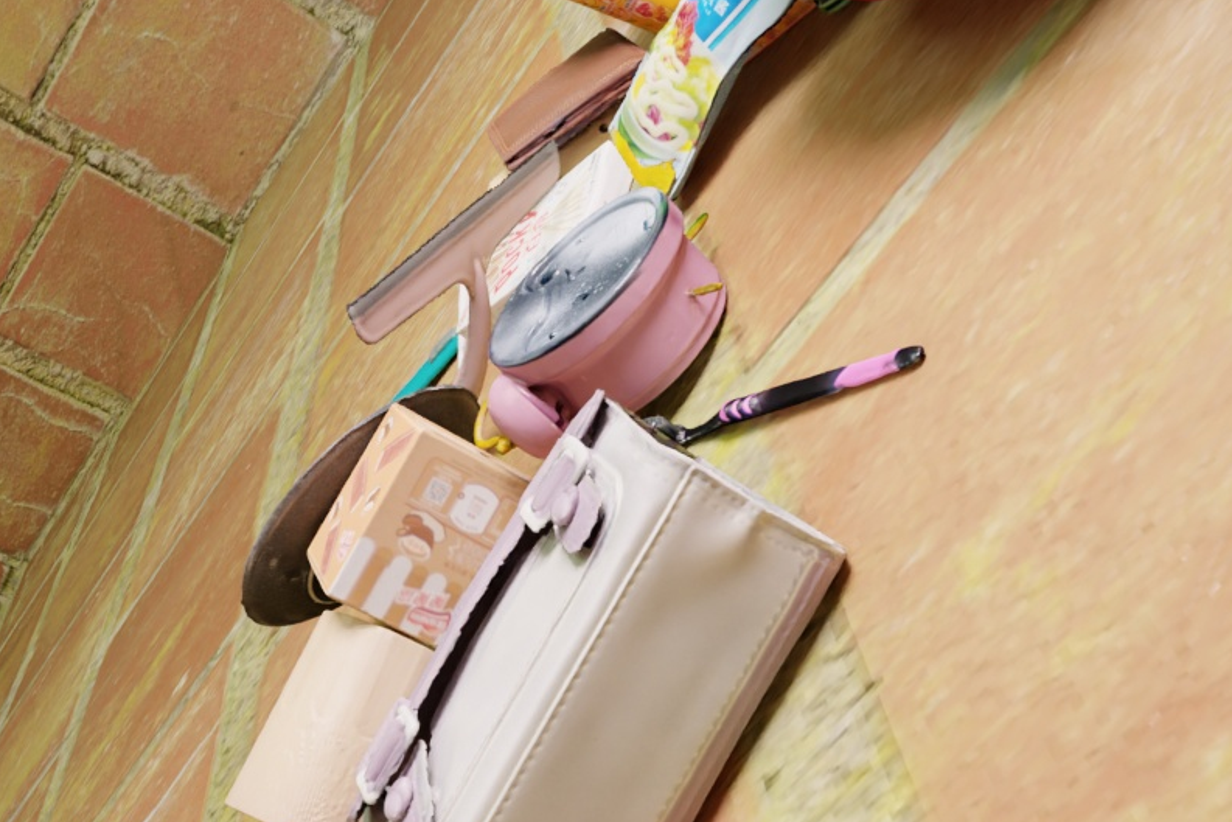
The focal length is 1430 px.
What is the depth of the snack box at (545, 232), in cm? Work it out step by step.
Edges: (487, 282), (623, 158)
True size across the line of sight ≈ 12.2 cm
Apparent size = sqrt((623 - 487)^2 + (282 - 158)^2) = 184 px
Distance = focal length * true size / apparent size = 1430 * 12.2 / 184 = 94.8 cm
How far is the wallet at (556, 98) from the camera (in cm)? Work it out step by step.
Edges: (497, 153), (638, 45)
True size across the line of sight ≈ 12.1 cm
Apparent size = sqrt((638 - 497)^2 + (153 - 45)^2) = 178 px
Distance = focal length * true size / apparent size = 1430 * 12.1 / 178 = 97.2 cm
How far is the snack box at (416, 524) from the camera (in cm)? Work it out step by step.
Edges: (467, 440), (366, 616)
True size across the line of sight ≈ 10.5 cm
Apparent size = sqrt((467 - 366)^2 + (616 - 440)^2) = 203 px
Distance = focal length * true size / apparent size = 1430 * 10.5 / 203 = 74.0 cm
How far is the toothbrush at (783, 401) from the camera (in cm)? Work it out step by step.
Edges: (657, 434), (924, 361)
True size across the line of sight ≈ 11.5 cm
Apparent size = sqrt((924 - 657)^2 + (434 - 361)^2) = 277 px
Distance = focal length * true size / apparent size = 1430 * 11.5 / 277 = 59.4 cm
